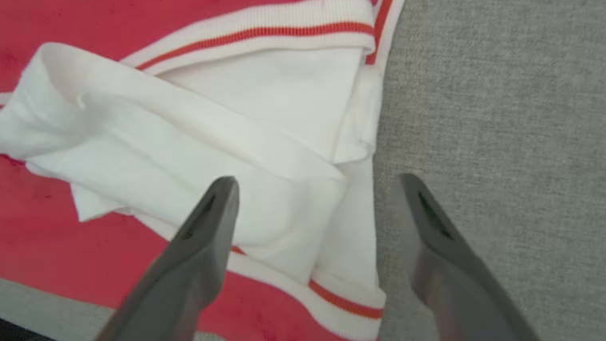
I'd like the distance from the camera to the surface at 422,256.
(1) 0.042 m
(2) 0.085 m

(2)

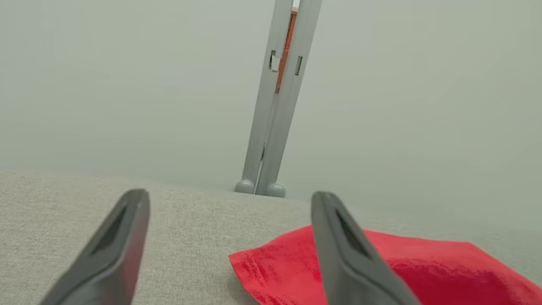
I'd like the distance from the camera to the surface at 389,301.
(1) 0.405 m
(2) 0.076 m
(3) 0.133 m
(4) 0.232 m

(2)

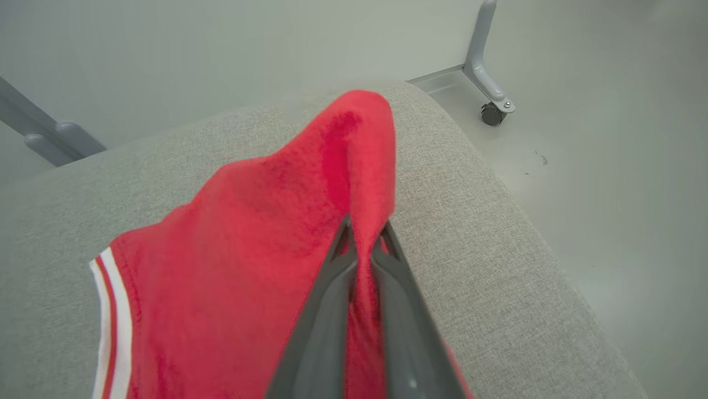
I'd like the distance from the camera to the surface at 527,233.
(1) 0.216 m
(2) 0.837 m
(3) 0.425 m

(1)

